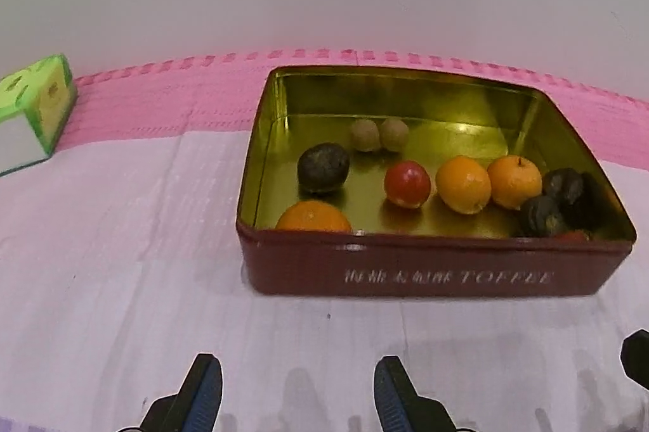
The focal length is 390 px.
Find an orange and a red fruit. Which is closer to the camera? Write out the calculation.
Orange: at (314, 217), depth ≈ 20.0 cm
Red fruit: at (406, 182), depth ≈ 22.6 cm
Comparison: 20.0 < 22.6
Closer: orange
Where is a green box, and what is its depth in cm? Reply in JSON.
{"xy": [18, 119], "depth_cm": 26.6}
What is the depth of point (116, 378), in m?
0.182
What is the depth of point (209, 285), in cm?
21.7
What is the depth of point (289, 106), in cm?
29.9
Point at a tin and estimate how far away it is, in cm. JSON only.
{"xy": [421, 271], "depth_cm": 18.6}
